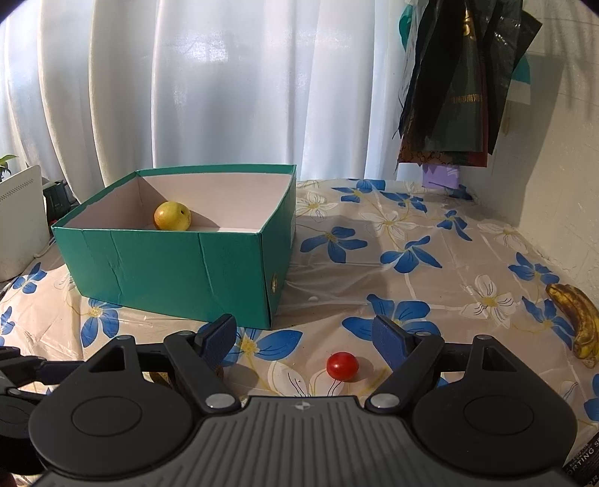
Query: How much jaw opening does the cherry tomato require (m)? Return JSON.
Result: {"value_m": 0.029}
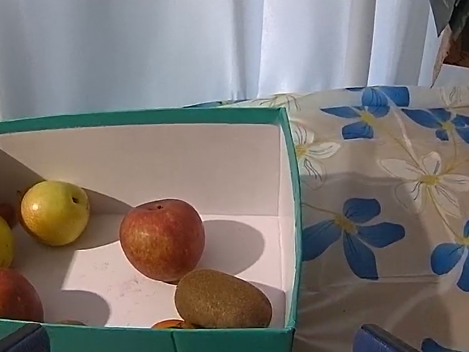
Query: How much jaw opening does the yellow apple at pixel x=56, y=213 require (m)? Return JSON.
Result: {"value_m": 0.063}
